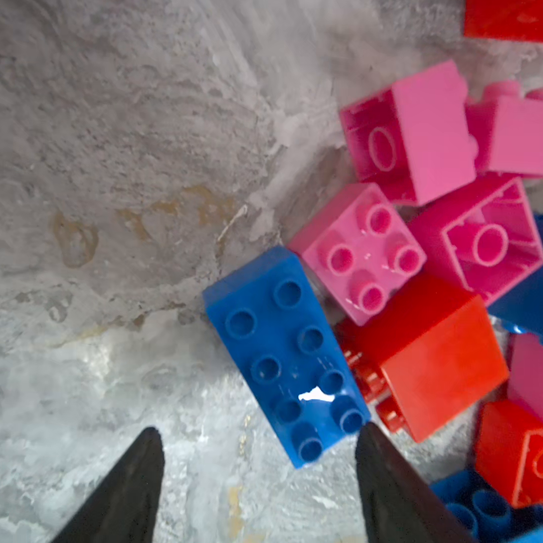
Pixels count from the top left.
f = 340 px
- Is the closest approach of the TCP's axis to the small blue studded plastic brick @ (263, 307) within 50 mm?
[A] Yes
[B] No
- [A]
- fingertips to the blue square @ (495, 523), full move in tool frame pls
[A] 97 mm left; 64 mm down; 12 mm forward
[B] 97 mm right; 64 mm up; 12 mm forward
[C] 97 mm left; 64 mm up; 12 mm forward
[D] 97 mm right; 64 mm down; 12 mm forward
- [D]
- Which way is the pink brick @ (356, 245) from the gripper, left or right?
[A] right
[B] left
- [A]
